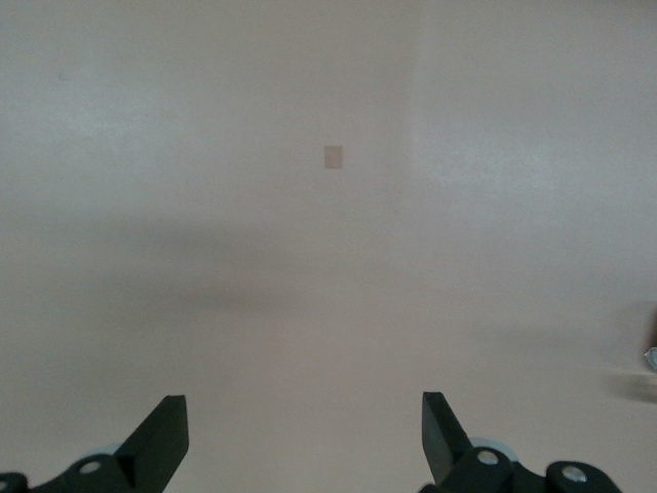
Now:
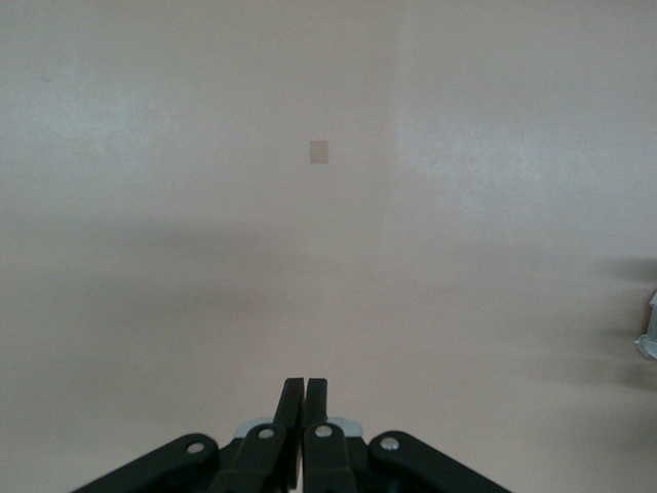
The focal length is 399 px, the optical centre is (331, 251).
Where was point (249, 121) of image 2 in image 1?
[265, 125]
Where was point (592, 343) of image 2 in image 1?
[601, 354]
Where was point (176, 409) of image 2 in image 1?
hidden
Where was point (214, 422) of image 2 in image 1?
[220, 424]
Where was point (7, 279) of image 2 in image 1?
[18, 276]
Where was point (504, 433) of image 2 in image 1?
[510, 442]
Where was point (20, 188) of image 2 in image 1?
[33, 186]
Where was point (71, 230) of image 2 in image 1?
[83, 229]
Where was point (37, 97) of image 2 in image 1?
[53, 95]
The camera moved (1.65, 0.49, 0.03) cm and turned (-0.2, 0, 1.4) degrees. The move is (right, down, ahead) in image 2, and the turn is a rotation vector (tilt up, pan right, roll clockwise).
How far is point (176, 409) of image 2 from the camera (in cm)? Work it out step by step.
In image 1: hidden, so can't triangulate
Estimated depth ≈ 58.4 cm
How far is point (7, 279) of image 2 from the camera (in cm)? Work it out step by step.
In image 1: (18, 276)
Lens distortion: small
With the camera's turn undone = (18, 276) rotated by (0.2, 0, -1.4) degrees = (19, 282)
Parallax in x = 19 − 7 = 12 px
Pixels from centre = 19 − 331 = -312 px
Depth = (focal length × move right − pixels from centre × move ahead) ÷ parallax = (399 × 1.65 − (-312) × 0.03) ÷ 12 = (658.35 − (-9.36)) ÷ 12 = 667.71 ÷ 12 = 55.6 cm
